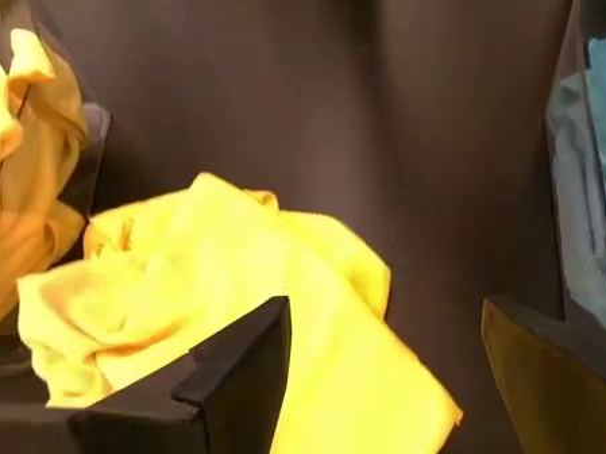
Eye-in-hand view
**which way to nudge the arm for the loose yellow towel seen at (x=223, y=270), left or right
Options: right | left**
left

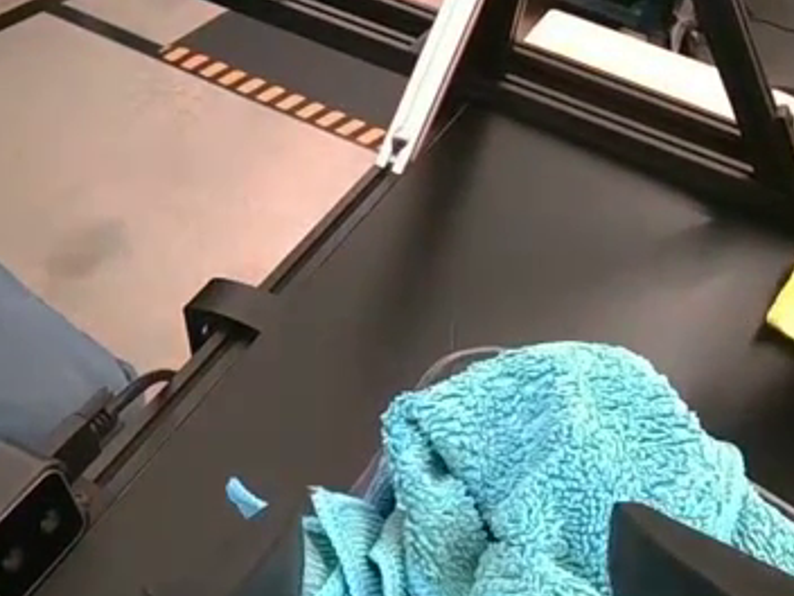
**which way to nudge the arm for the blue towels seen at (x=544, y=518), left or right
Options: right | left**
right

